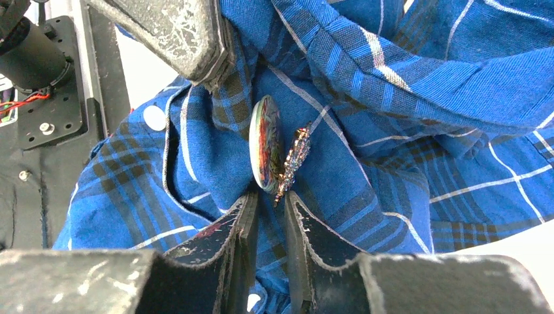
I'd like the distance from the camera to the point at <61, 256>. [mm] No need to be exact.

about 34 millimetres

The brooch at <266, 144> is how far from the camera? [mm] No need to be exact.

about 111 millimetres

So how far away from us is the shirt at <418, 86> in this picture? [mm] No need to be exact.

about 88 millimetres

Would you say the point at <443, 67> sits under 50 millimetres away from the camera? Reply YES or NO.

NO

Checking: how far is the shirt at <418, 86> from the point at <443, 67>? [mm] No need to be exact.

about 10 millimetres

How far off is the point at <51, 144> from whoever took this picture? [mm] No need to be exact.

about 303 millimetres

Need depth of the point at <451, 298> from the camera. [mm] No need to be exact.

about 31 millimetres

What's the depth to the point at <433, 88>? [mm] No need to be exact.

about 87 millimetres

